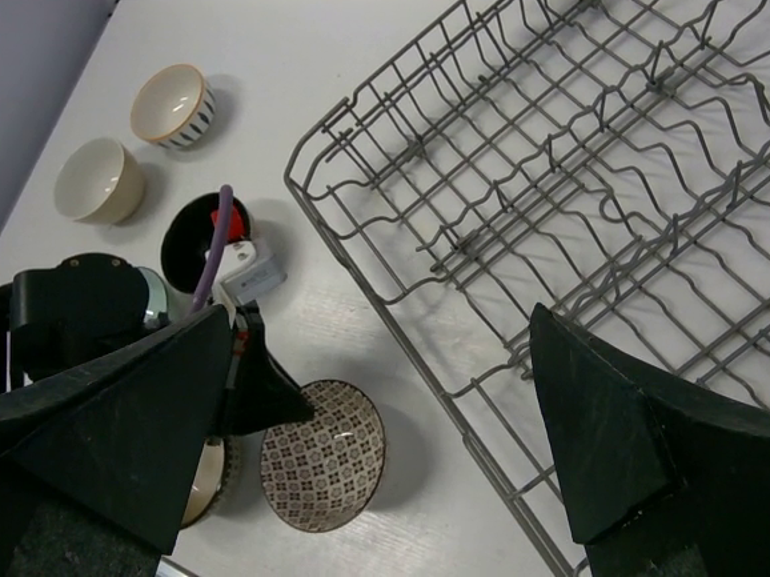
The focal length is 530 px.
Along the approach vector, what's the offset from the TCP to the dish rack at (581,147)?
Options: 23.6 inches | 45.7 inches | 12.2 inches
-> 12.2 inches
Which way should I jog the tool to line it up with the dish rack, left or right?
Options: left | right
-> right
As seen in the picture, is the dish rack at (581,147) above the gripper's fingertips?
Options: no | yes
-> yes
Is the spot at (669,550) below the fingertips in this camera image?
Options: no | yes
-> yes
